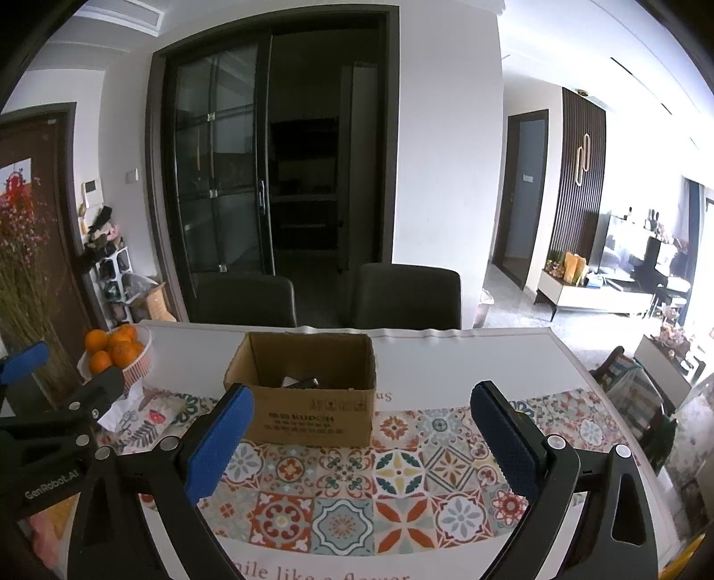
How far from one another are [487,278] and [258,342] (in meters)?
3.158

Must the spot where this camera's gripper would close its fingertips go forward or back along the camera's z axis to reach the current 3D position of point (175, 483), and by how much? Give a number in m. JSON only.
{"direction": "back", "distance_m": 0.079}

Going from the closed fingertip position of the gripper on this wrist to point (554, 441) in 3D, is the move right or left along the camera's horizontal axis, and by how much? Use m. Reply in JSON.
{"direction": "right", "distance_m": 0.062}

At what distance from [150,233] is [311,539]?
77.78 inches

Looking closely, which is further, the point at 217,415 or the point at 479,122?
the point at 479,122

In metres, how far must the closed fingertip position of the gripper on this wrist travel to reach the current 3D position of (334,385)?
0.452

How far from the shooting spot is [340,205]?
1679mm

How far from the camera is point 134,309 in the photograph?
1511 mm

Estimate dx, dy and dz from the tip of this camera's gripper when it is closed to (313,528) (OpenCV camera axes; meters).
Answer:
(-0.073, 0.296, 0.182)

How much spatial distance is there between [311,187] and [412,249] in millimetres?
2044

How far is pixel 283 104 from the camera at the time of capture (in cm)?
233.9

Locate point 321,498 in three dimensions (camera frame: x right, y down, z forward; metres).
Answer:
(-0.063, 0.303, 0.358)

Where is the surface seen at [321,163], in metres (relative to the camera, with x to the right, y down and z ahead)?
(-0.451, -1.660, 2.841)

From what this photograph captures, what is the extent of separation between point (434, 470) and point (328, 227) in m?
3.243

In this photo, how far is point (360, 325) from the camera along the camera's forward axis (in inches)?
38.00

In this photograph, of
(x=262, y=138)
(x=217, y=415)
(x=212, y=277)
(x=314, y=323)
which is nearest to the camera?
(x=217, y=415)

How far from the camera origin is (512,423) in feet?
0.258

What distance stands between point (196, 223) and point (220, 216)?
204 mm

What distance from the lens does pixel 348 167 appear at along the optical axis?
5.033ft

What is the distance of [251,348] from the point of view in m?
0.504

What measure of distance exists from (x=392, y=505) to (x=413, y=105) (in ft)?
5.234

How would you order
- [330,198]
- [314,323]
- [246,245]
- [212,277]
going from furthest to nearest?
[330,198], [314,323], [246,245], [212,277]

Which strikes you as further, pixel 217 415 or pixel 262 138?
pixel 262 138

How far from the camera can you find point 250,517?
311 millimetres

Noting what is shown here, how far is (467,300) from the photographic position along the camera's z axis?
1.718 m

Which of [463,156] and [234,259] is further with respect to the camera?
[234,259]

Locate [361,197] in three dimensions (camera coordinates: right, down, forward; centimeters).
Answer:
(0.1, -67.3, 160.3)
